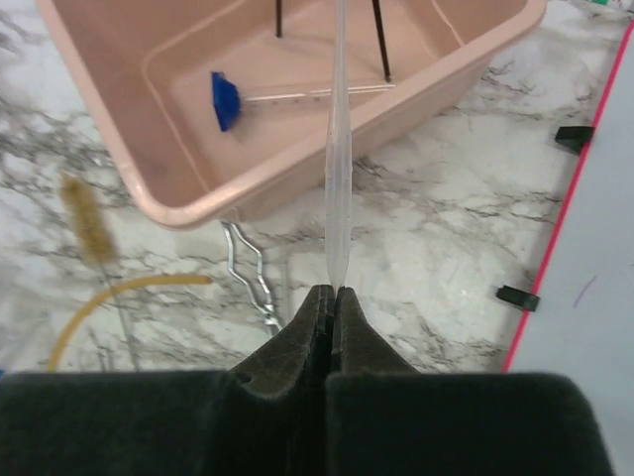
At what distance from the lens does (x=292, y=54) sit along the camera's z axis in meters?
0.423

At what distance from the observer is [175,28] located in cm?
39.2

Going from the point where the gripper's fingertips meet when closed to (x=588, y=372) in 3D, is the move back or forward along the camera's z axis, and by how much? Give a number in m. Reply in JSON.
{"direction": "forward", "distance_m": 0.135}

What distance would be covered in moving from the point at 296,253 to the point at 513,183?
0.685 feet

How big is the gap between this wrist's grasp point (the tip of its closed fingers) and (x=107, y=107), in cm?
22.0

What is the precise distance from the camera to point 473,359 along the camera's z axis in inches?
14.37

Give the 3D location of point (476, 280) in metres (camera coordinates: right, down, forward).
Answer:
(0.143, 0.038, 0.373)

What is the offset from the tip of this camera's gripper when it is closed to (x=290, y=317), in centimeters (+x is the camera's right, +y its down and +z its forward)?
(-3.0, 5.3, 24.4)

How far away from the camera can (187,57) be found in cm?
42.2

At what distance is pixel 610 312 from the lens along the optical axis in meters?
0.287

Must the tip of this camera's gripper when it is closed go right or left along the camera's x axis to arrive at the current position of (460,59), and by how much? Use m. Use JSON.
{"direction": "right", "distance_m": 0.079}

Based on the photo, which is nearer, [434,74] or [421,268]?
[434,74]

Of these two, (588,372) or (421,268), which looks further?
(421,268)

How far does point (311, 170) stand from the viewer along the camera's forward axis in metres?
0.331

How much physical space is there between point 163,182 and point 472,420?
0.973 feet

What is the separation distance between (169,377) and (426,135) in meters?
0.394

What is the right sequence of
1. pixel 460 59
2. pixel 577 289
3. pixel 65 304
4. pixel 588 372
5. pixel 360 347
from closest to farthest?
1. pixel 360 347
2. pixel 460 59
3. pixel 588 372
4. pixel 577 289
5. pixel 65 304

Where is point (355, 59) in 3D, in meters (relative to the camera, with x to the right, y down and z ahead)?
(0.037, -0.171, 0.411)

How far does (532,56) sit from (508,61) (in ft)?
0.076

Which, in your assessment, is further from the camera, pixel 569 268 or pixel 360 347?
pixel 569 268

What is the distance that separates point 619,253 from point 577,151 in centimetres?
11.6

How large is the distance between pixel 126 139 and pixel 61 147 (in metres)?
0.213

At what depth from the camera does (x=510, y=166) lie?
0.381 meters

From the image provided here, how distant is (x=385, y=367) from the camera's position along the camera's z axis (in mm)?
78

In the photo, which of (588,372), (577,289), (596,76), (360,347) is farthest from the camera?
(596,76)

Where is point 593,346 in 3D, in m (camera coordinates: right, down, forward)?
(0.197, 0.077, 0.288)

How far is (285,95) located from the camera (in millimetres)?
418
